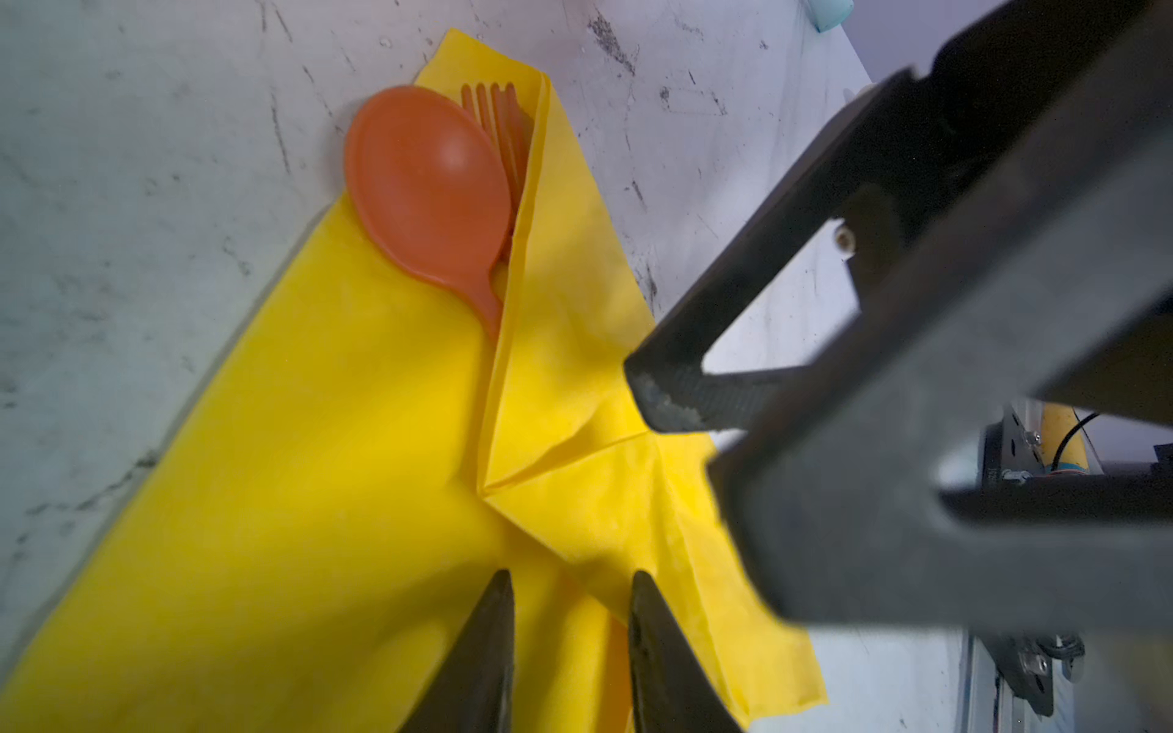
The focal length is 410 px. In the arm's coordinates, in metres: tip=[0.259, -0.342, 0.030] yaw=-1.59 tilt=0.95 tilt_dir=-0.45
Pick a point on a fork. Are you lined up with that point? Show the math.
Fork: at (504, 127)
Where the gripper would land if it went straight down: (551, 594)
Gap right in the image ≈ -0.024 m
Gap up in the image ≈ 0.117 m
Image right, in the arm's axes = (cos(yaw), sin(yaw)) = (cos(-1.59), sin(-1.59)) = (-0.019, -1.000)
Image up, in the arm's axes = (-sin(yaw), cos(yaw)) = (1.000, -0.019)
Move = gap right × image right + gap up × image up = -0.024 × (-0.019, -1.000) + 0.117 × (1.000, -0.019) = (0.117, 0.022) m
New position = tip + move = (0.259, -0.342) + (0.117, 0.022) = (0.376, -0.320) m
Length of the move = √(0.117² + 0.022²) = 0.119 m
Lined up (within 0.02 m)? 0.119 ≥ 0.02, so no
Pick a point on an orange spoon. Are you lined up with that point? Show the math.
Orange spoon: at (431, 184)
Where the gripper would land if it went straight down: (551, 594)
Gap right in the image ≈ -0.042 m
Gap up in the image ≈ 0.088 m
Image right, in the arm's axes = (cos(yaw), sin(yaw)) = (cos(-1.59), sin(-1.59)) = (-0.019, -1.000)
Image up, in the arm's axes = (-sin(yaw), cos(yaw)) = (1.000, -0.019)
Move = gap right × image right + gap up × image up = -0.042 × (-0.019, -1.000) + 0.088 × (1.000, -0.019) = (0.089, 0.040) m
New position = tip + move = (0.259, -0.342) + (0.089, 0.040) = (0.348, -0.302) m
Length of the move = √(0.089² + 0.040²) = 0.098 m
Lined up (within 0.02 m)? 0.098 ≥ 0.02, so no
